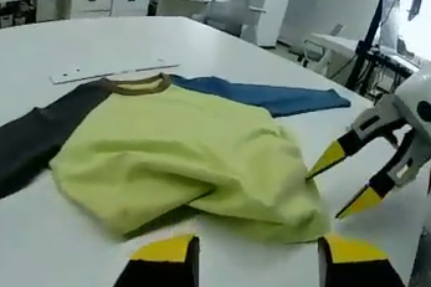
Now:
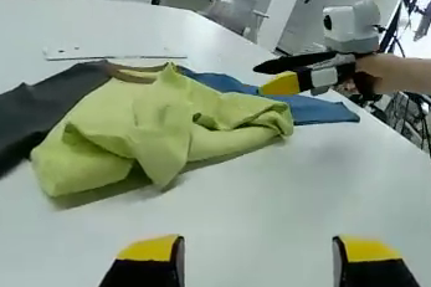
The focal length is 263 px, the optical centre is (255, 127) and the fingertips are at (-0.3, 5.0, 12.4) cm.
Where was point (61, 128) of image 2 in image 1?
[72, 143]
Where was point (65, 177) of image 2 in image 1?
[84, 190]
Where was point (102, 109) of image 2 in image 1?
[107, 122]
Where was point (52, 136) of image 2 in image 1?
[65, 150]
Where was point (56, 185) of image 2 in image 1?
[76, 199]
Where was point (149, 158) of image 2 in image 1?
[158, 165]
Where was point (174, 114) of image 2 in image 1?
[172, 121]
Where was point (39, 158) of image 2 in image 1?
[58, 171]
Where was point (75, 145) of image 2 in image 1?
[88, 159]
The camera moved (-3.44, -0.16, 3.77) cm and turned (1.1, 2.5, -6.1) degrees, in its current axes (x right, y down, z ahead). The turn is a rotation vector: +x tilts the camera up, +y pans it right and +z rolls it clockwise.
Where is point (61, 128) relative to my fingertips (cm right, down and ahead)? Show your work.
Same point in image 1: (72, 143)
Lens distortion: too large to triangulate
Estimated depth ≈ 20.4 cm
Right of the camera ≈ -18.9 cm
Down from the camera ≈ 0.1 cm
Offset = (right, down, depth) - fingertips = (-18.9, 0.1, 20.4) - (-0.3, 5.0, 12.4) = (-18.6, -4.9, 8.0) cm
Would the fingertips close on that exact spot? no
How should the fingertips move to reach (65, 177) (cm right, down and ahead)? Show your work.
Same point in image 1: (84, 190)
Lens distortion: too large to triangulate
Estimated depth ≈ 15.7 cm
Right of the camera ≈ -14.4 cm
Down from the camera ≈ 3.7 cm
Offset = (right, down, depth) - fingertips = (-14.4, 3.7, 15.7) - (-0.3, 5.0, 12.4) = (-14.1, -1.3, 3.3) cm
Would the fingertips close on that exact spot? no
